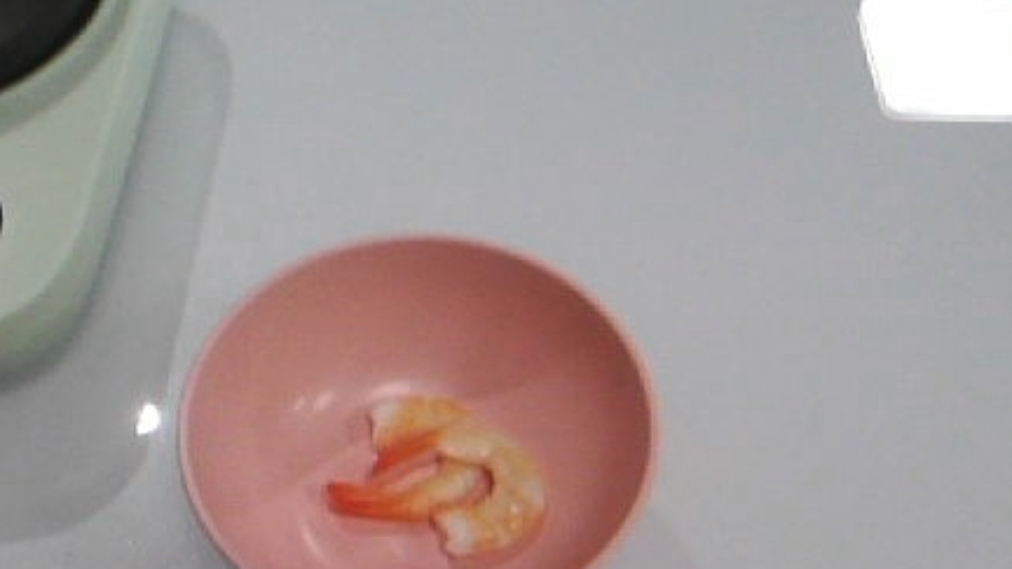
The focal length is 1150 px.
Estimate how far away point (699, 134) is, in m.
0.459
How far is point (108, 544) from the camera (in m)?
0.377
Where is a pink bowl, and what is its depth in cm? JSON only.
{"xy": [457, 317], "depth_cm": 37.3}
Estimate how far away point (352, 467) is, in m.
0.366
